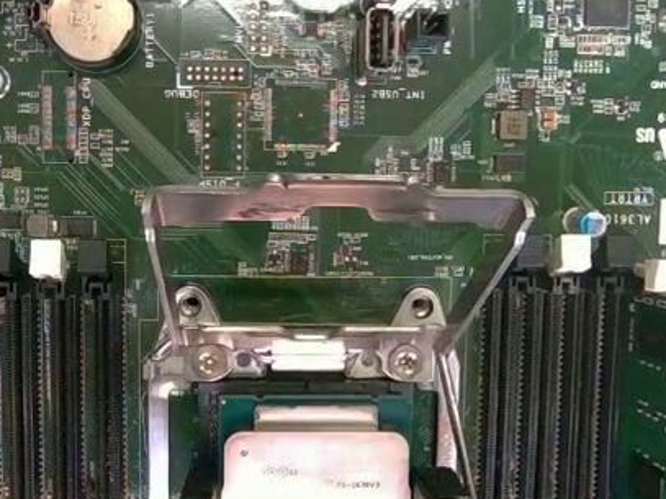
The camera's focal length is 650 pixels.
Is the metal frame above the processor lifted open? Yes, the metal frame is lifted open.
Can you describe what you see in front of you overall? I see a green circuit board with a metal bracket raised open above a silver-topped processor. Rows of long dark slots run along both sides, and small chips, connectors and a coin cell are spread across the upper part.
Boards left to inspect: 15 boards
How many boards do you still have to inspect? 15 boards
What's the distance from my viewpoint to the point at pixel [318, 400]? roughly 6.1 inches
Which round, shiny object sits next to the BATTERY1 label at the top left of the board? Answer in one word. Battery
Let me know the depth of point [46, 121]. roughly 5.8 inches
